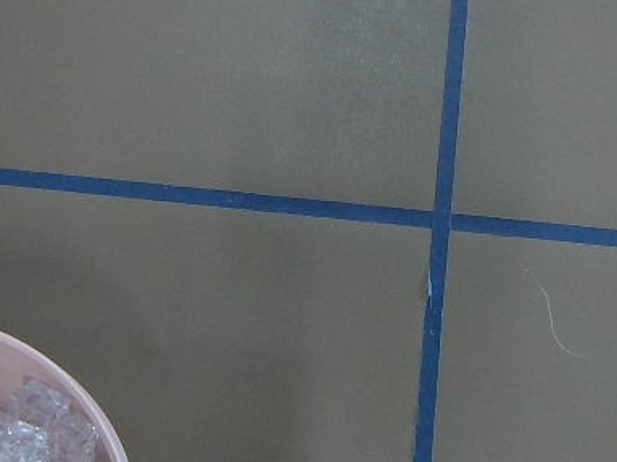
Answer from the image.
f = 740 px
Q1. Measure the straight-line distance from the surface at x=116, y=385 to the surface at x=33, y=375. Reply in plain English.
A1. 5.4 centimetres or so.

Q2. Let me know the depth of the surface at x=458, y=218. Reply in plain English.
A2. 43.2 centimetres, roughly.

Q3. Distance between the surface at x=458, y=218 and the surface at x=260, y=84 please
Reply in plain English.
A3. Best guess: 14.4 centimetres.

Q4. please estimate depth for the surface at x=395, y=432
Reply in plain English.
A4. Somewhere near 41.1 centimetres.

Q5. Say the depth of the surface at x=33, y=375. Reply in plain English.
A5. I'd say 37.9 centimetres.

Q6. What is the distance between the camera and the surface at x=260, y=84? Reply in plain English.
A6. Roughly 45.3 centimetres from the viewpoint.

